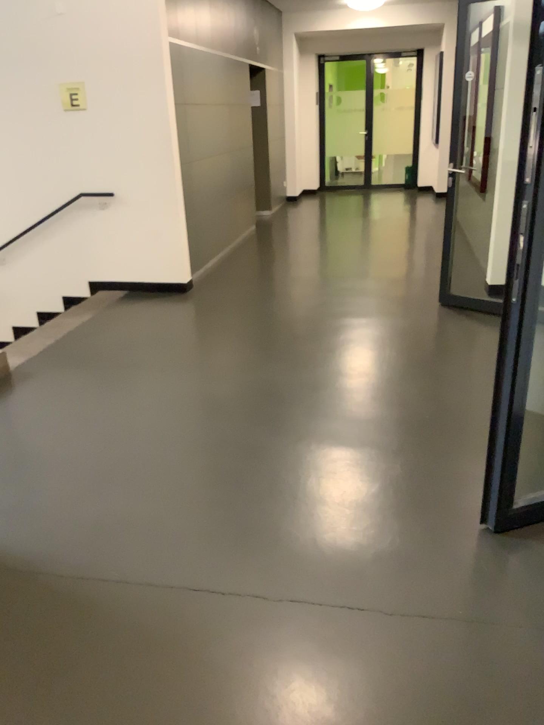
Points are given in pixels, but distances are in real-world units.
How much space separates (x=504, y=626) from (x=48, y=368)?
315cm

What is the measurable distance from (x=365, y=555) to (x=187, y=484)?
87 centimetres

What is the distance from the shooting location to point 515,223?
6.07ft

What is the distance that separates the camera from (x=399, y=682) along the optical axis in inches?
66.2

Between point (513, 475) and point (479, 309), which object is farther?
point (479, 309)

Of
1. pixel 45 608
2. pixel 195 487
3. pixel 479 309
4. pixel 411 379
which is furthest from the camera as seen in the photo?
pixel 479 309

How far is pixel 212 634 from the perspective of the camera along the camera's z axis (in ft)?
6.11

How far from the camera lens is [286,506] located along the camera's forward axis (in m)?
2.46

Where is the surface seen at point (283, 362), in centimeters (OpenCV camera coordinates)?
(8, 5, 392)

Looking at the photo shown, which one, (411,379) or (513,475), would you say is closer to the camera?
(513,475)

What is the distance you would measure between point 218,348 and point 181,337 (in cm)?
39

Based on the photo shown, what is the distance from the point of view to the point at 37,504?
99.9 inches

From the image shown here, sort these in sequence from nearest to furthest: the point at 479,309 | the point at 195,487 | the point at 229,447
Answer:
1. the point at 195,487
2. the point at 229,447
3. the point at 479,309

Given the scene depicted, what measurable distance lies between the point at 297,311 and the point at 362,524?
278 cm

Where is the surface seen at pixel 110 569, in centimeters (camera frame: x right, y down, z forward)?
(-57, 76, 215)

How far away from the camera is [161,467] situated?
2787 mm

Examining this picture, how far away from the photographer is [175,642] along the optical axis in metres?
1.84

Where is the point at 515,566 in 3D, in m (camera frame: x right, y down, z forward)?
(0.84, 0.73, 2.08)

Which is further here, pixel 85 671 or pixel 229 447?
pixel 229 447

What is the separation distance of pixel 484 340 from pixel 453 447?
60.7 inches

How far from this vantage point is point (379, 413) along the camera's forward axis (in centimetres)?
321

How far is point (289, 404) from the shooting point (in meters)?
3.34

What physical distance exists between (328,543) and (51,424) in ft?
5.70
